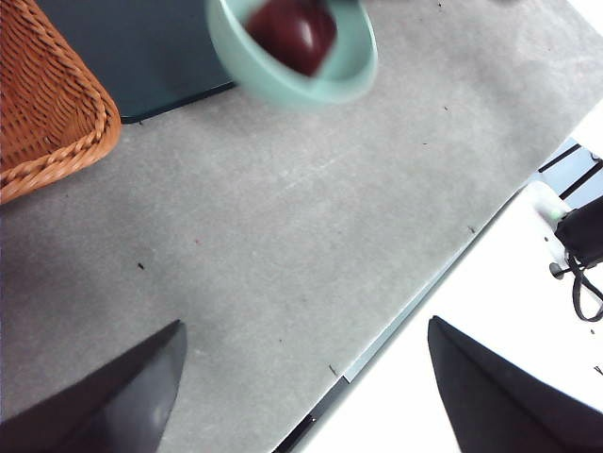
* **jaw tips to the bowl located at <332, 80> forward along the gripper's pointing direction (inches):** 11
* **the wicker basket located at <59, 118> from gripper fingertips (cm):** 26
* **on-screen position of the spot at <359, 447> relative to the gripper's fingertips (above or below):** below
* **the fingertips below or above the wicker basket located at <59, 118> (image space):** below
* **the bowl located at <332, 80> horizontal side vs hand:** right
